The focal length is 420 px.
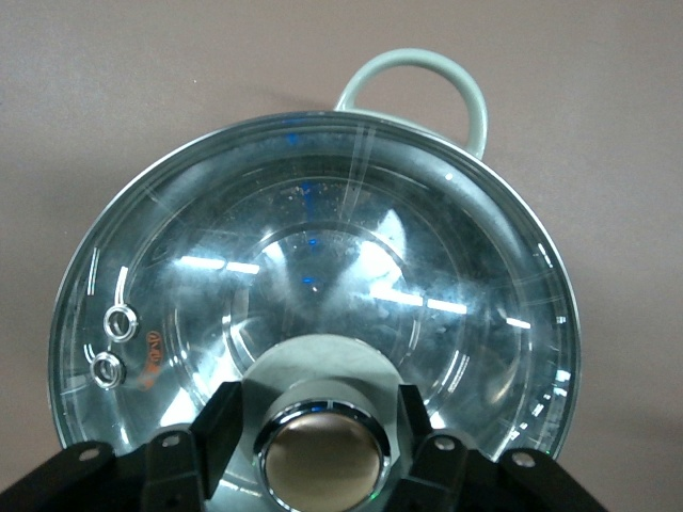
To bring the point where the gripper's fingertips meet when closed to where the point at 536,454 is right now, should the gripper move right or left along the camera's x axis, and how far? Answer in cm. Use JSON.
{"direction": "right", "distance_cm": 6.0}

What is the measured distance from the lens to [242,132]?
0.165 meters

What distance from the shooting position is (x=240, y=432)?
0.156 metres

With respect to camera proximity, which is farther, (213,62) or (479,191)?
(213,62)

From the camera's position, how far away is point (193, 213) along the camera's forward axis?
0.611 ft

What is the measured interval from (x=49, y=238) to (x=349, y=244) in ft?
0.778

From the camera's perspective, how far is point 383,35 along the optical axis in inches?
11.48

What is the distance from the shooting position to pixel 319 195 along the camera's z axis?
196 millimetres

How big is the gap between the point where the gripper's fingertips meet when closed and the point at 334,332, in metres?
0.055

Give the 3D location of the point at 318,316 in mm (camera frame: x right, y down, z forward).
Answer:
(-13, 28, 211)

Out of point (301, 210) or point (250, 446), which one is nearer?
point (250, 446)

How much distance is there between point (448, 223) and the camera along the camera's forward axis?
0.190 m

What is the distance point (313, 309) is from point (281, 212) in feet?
0.169

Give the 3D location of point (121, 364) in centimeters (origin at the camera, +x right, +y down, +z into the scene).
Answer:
(-10.4, 4.8, 19.1)

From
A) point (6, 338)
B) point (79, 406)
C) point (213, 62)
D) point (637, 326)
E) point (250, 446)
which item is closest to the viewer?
point (250, 446)

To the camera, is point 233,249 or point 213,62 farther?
point 213,62

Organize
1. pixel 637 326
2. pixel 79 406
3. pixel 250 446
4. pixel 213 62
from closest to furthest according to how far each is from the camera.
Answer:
pixel 250 446 < pixel 79 406 < pixel 213 62 < pixel 637 326

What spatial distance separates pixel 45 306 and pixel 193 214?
0.671 ft

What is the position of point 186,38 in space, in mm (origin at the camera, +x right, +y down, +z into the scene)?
(-110, -153, 283)

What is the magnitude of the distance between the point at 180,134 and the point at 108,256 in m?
0.148

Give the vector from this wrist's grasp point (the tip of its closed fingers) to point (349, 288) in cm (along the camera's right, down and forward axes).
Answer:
(1.3, -4.8, 4.4)

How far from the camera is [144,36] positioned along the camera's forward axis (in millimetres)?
281

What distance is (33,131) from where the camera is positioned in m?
0.287

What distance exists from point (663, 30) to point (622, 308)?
213 millimetres

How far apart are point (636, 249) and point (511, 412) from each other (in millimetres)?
223

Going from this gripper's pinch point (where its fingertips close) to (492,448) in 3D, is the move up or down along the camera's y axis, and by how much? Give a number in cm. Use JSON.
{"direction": "down", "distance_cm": 2.8}

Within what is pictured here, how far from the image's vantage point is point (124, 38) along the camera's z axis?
0.281m
